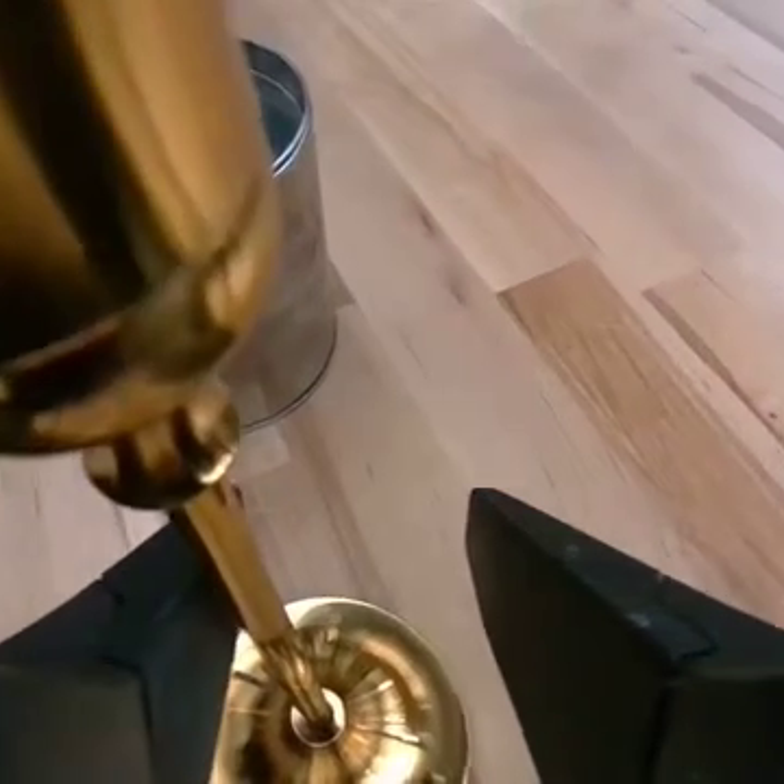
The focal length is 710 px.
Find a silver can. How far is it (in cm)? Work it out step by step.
Pixel: (275, 371)
Edge pixels: (276, 416), (297, 73)
Apparent size = sqrt((297 - 276)^2 + (416 - 73)^2) = 344 px
Actual size ≈ 10.1 cm
Depth = focal length * actual size / apparent size = 710 * 10.1 / 344 = 20.8 cm
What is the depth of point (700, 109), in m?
0.290
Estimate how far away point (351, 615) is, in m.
0.189
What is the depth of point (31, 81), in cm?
3.9
